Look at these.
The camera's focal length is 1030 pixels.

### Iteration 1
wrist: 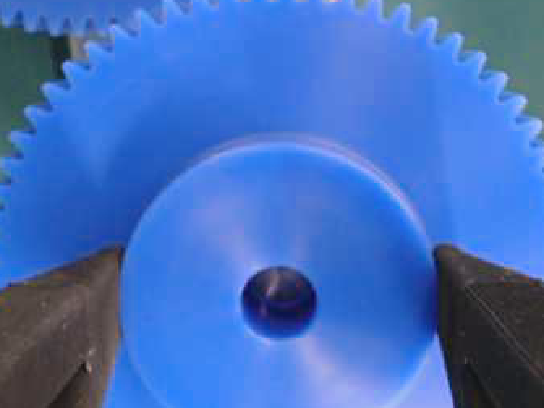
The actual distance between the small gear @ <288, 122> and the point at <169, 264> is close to 3.0 cm.
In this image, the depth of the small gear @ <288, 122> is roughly 16.5 cm.
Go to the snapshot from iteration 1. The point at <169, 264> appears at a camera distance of 15.5 cm.

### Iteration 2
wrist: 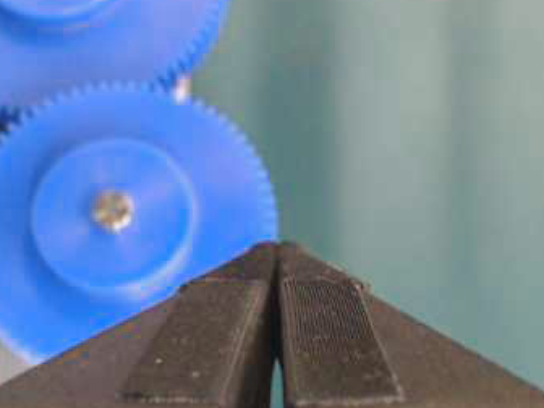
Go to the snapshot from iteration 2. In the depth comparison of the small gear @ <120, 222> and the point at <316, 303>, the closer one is the point at <316, 303>.
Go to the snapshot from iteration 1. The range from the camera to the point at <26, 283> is 14.5 cm.
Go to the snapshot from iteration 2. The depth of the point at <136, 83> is 36.6 cm.
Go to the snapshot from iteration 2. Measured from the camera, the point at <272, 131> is 42.3 cm away.
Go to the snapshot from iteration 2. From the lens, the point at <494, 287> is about 39.0 cm away.
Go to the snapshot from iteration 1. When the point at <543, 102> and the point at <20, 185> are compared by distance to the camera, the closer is the point at <20, 185>.
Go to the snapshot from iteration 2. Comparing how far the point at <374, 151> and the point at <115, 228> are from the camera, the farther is the point at <374, 151>.
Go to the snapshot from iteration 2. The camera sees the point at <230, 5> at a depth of 44.6 cm.
